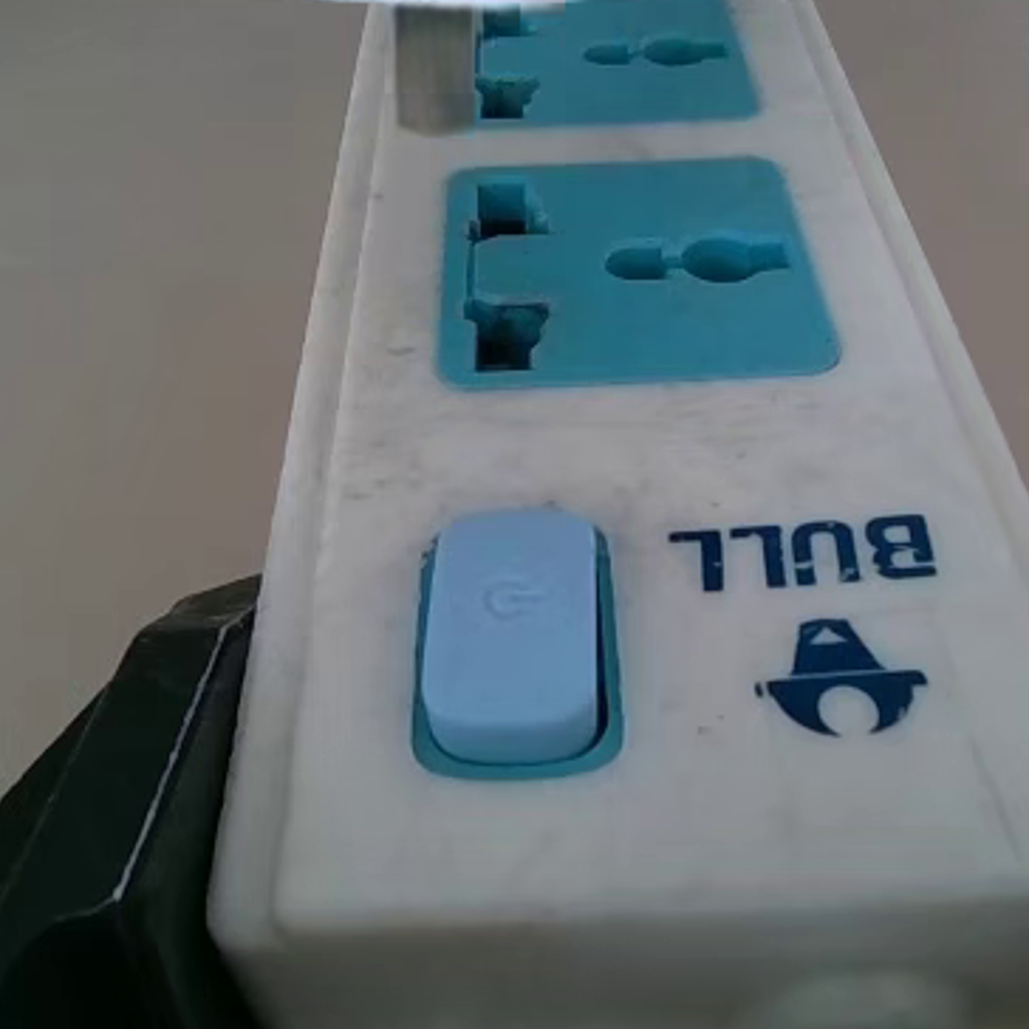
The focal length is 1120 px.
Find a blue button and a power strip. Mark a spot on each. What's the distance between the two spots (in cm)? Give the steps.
Blue button: pixel (513, 696), depth ≈ 6.5 cm
Power strip: pixel (651, 479), depth ≈ 8.0 cm
Difference across the image ≈ 1.6 cm
Depth difference = 8.0 − 6.5 = 1.5 cm
Distance = √(difference across the image² + depth difference²) = √(1.6² + 1.5²) = 2.2 cm
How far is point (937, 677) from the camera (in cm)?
6.9
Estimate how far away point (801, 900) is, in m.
0.060
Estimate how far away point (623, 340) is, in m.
0.090
